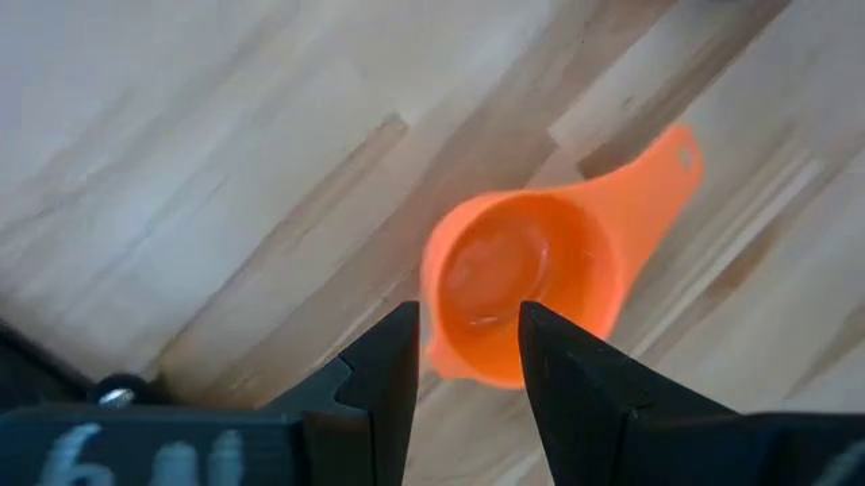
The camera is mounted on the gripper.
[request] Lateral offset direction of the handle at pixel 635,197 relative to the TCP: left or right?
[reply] right
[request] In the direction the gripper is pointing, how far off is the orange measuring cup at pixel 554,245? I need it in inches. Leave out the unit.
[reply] 3.7
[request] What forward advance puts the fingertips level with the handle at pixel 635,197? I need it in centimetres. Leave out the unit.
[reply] 7.6
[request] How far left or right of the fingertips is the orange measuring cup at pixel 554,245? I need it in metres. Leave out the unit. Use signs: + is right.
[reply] 0.045
